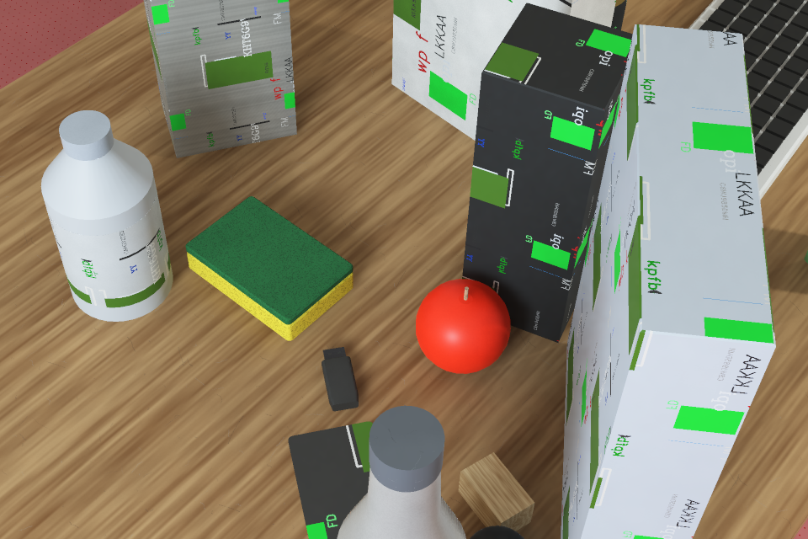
Prompt: Depth of the sponge at x=270, y=267 from the viewer (metres)?
Response: 0.801m

Prompt: Find out if the box at x=541, y=162 is farther than 0.3m from the camera
True or false?
Response: True

Prompt: Find out if the bottle at x=107, y=221 is farther than 0.4m from the camera
True or false?
Response: True

Prompt: If I'm looking through this camera, how far away is the plug at x=339, y=380 (metres)?
Response: 0.763m

Prompt: Estimate the distance from the camera to the surface at x=39, y=232. (in metres)
Response: 0.848m

Prompt: Give me the depth of the surface at x=61, y=35. (in metres)
Response: 2.011m

